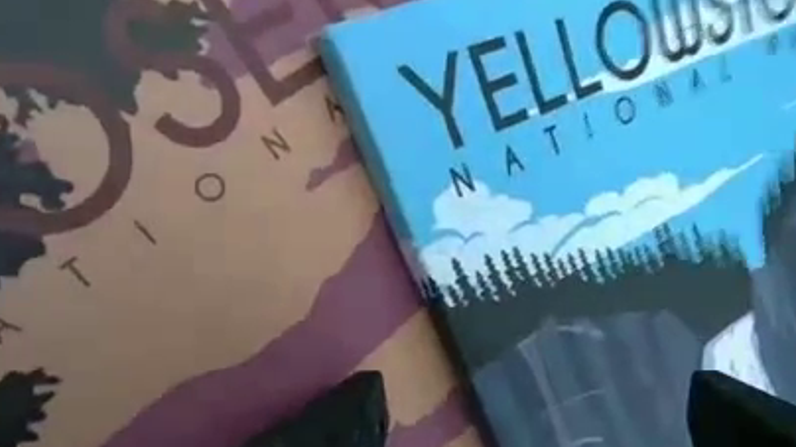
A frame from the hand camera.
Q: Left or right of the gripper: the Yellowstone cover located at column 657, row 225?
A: Right
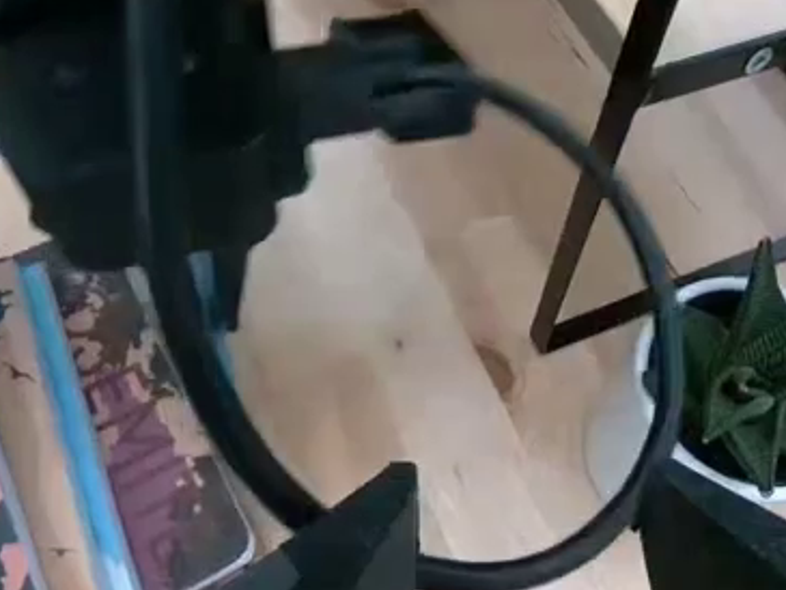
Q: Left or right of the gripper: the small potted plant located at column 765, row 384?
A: Right
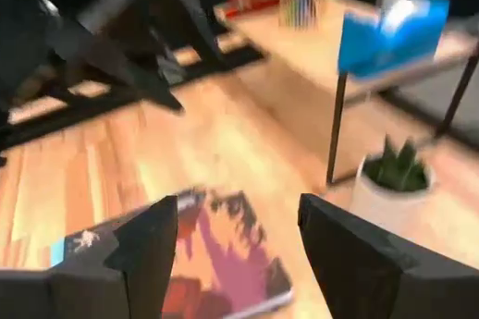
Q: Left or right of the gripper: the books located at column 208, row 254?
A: Left
